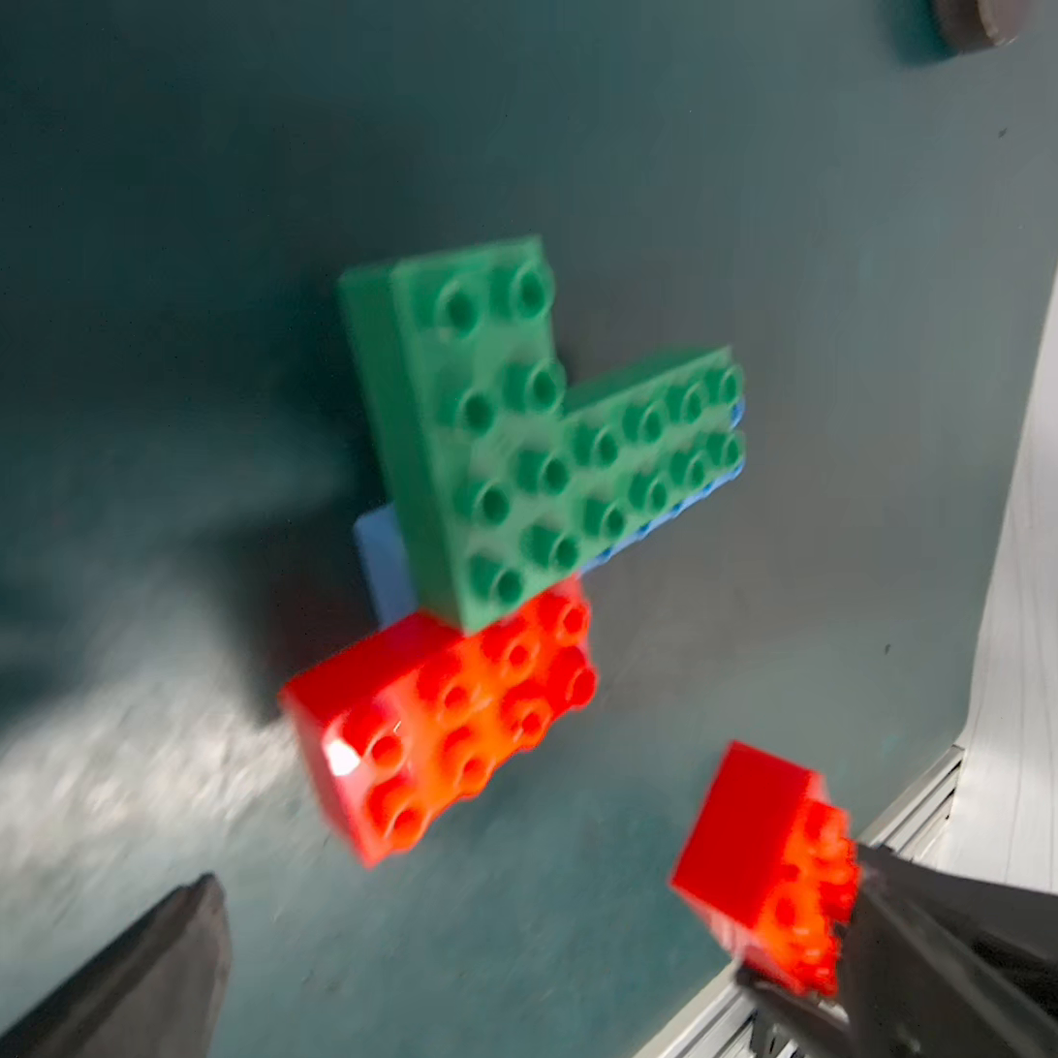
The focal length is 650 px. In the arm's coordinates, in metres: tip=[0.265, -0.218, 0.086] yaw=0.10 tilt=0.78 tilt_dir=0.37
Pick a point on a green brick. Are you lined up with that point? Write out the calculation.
Green brick: pixel (525, 466)
Where the gripper would land if it went straight down: (410, 821)
Error right in the image ≈ 0.028 m
Error up in the image ≈ 0.058 m
Image right, in the arm's axes = (cos(yaw), sin(yaw)) = (cos(0.10), sin(0.10)) = (0.995, 0.100)
Image up, in the arm's axes = (-sin(yaw), cos(yaw)) = (-0.100, 0.995)
Move = error right * image right + error up * image up = 0.028 * (0.995, 0.100) + 0.058 * (-0.100, 0.995) = (0.022, 0.061) m
New position = tip + move = (0.265, -0.218) + (0.022, 0.061) = (0.287, -0.157) m
Length of the move = sqrt(0.022^2 + 0.061^2) = 0.065 m
Lined up (within 0.02 m)? 0.065 >= 0.02, so no
